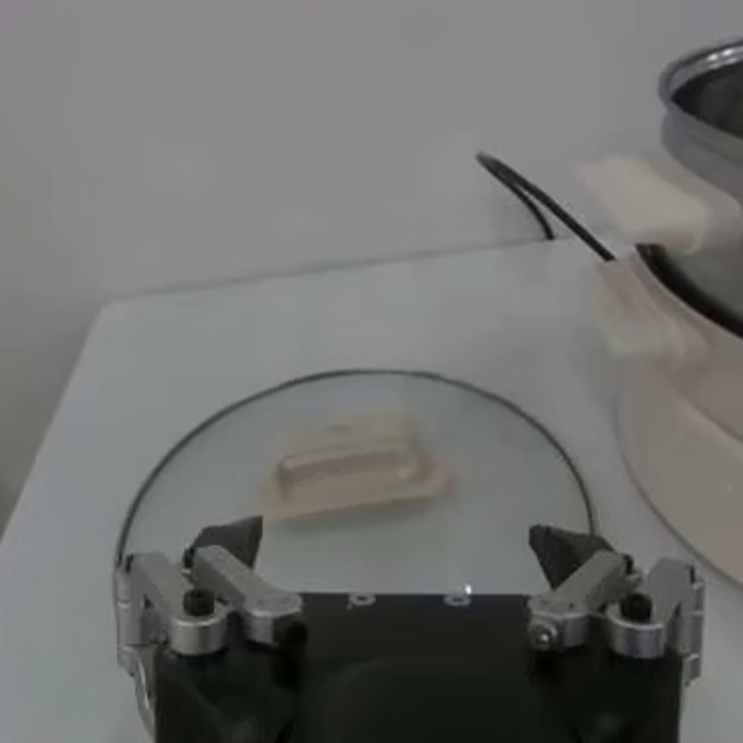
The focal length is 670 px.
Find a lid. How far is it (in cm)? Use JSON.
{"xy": [402, 475], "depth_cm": 36.7}
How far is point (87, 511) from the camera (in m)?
0.420
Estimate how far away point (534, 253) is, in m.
0.627
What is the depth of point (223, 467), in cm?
43.4
